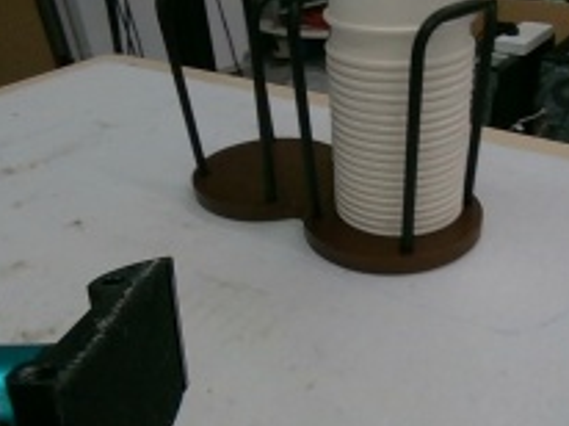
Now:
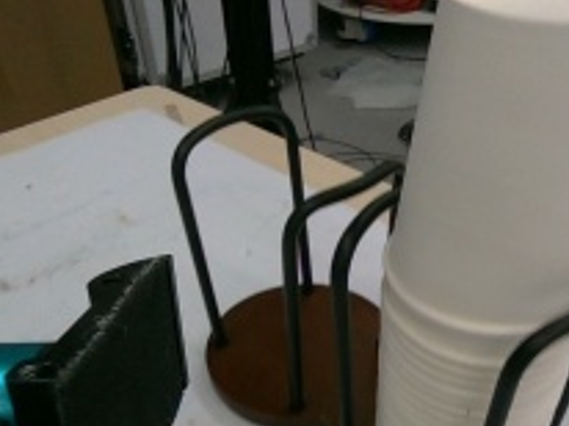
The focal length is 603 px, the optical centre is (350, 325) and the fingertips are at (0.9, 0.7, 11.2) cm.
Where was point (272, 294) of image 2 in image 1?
[244, 145]
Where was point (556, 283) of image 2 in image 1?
out of view
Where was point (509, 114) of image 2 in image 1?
out of view
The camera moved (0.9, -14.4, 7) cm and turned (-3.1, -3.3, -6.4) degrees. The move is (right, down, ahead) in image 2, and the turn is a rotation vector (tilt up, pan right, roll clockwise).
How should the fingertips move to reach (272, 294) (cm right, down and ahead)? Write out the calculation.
Match in image 1: (244, 145)
Lens distortion: small
With the camera's turn undone = (244, 145) rotated by (3.1, 3.3, 6.4) degrees = (301, 101)
Parallax in y = 101 − 294 = -193 px
Pixels from centre = 101 − 325 = -224 px
Depth = (focal length × move down − pixels from centre × move ahead) / parallax = (603 × (-14.4) − (-224) × 7) / (-193) = (-8683.2 − (-1568)) / (-193) = -7115.2 / (-193) = 36.9 cm
Right of the camera = (x − centre x) × depth / focal length = (272 − 350) × 36.9 / 603 = -4.8 cm
Down from the camera = (y − centre y) × depth / focal length = (294 − 325) × 36.9 / 603 = -1.9 cm
From the fingertips = (right, down, depth) − fingertips = (-4.8, -1.9, 36.9) − (0.9, 0.7, 11.2) = (-5.7, -2.6, 25.7) cm
Would closing now pinch that exact spot? no
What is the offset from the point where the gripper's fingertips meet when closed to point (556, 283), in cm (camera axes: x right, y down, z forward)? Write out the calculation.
Match in image 1: out of view, so can't triangulate
Depth by eye ≈ 18.2 cm
Right of the camera = (x − centre x) × depth / focal length = (556 − 350) × 18.2 / 603 = 6.2 cm
Down from the camera = (y − centre y) × depth / focal length = (283 − 325) × 18.2 / 603 = -1.3 cm
From the fingertips = (right, down, depth) − fingertips = (6.2, -1.3, 18.2) − (0.9, 0.7, 11.2) = (5.3, -2.0, 7.0) cm
Would closing now pinch that exact spot? no
